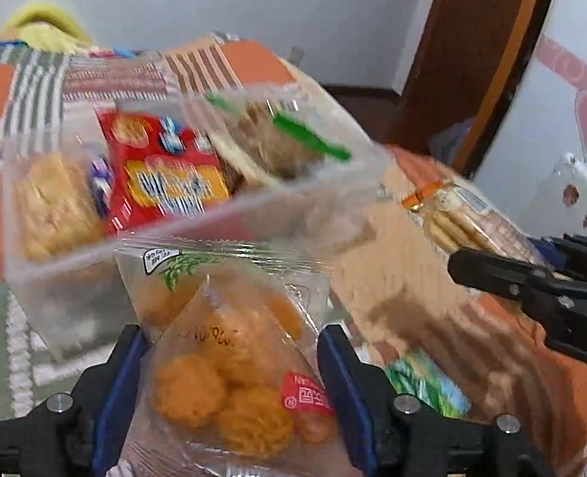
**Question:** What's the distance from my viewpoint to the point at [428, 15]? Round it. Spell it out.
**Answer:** One hundred eighty-five centimetres

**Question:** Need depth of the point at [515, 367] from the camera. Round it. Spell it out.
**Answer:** Twenty-two centimetres

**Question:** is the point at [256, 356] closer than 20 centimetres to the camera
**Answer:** Yes

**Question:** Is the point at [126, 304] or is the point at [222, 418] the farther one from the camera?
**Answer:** The point at [126, 304]

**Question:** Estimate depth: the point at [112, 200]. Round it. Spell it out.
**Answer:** Eighteen centimetres

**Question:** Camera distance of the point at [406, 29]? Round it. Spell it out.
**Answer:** One hundred ninety-nine centimetres

